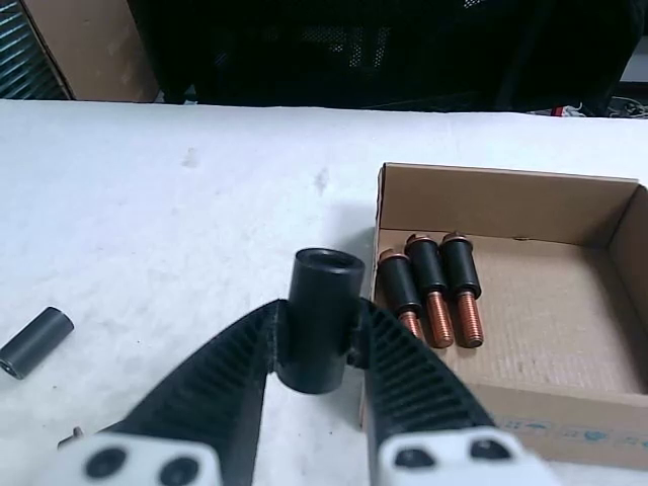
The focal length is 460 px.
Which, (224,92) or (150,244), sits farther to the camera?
(224,92)

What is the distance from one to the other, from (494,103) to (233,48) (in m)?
0.342

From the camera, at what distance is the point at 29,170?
0.358 metres

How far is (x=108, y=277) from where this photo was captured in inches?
10.68

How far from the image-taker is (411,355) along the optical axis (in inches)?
4.24

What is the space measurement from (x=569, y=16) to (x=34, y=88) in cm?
87.8

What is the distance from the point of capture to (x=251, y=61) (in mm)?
574

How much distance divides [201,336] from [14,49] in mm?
829

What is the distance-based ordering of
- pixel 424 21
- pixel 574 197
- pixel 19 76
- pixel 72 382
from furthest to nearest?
1. pixel 19 76
2. pixel 424 21
3. pixel 574 197
4. pixel 72 382

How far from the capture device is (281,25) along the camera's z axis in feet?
1.787

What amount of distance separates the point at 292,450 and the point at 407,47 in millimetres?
499

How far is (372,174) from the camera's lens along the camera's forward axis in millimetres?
353

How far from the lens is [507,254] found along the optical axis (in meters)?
0.285

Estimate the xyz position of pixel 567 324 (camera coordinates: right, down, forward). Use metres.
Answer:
(0.124, 0.043, 0.247)

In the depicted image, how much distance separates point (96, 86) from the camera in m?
1.008

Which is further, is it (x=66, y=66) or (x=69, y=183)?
(x=66, y=66)

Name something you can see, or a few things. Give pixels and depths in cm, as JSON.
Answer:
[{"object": "cardboard box", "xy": [506, 203], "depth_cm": 27.8}, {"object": "smooth black sleeve", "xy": [326, 278], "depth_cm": 12.3}]

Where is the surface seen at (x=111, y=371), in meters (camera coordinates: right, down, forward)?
(-0.110, 0.062, 0.225)
